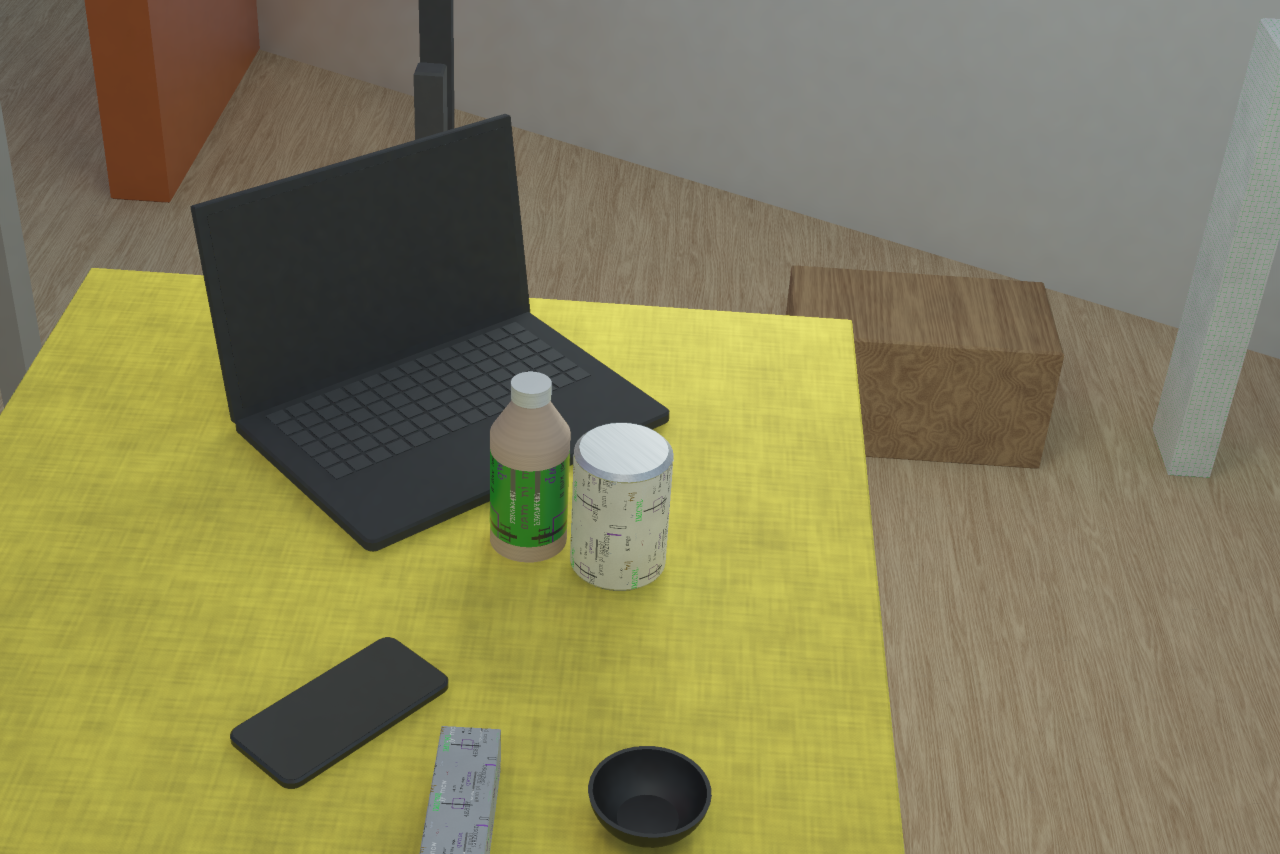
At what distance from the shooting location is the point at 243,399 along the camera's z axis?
147.4cm

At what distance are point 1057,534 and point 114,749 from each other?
2024 millimetres

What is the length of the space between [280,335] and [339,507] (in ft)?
0.590

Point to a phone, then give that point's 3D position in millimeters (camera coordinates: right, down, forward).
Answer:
(338,712), at (-207, 196, 1204)

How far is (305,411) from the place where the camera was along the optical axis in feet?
4.893

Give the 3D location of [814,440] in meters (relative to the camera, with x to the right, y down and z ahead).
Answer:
(0.151, 0.012, 1.517)

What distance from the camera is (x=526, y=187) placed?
3.841 m

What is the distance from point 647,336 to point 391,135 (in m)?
2.513

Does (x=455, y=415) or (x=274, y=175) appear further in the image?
(x=274, y=175)

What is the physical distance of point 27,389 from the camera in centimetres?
152.0

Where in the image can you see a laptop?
[390,329]

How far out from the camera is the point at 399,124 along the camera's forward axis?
4070mm

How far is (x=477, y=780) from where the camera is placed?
111.7 centimetres

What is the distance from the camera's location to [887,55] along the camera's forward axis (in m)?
3.522

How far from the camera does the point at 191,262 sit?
11.482ft

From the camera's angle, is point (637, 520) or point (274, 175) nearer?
point (637, 520)

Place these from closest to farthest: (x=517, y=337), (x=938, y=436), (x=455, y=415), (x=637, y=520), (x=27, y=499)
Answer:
1. (x=637, y=520)
2. (x=27, y=499)
3. (x=455, y=415)
4. (x=517, y=337)
5. (x=938, y=436)

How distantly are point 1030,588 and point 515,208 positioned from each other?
1.471 metres

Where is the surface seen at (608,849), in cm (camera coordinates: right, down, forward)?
(-2.0, 27.1, 112.7)
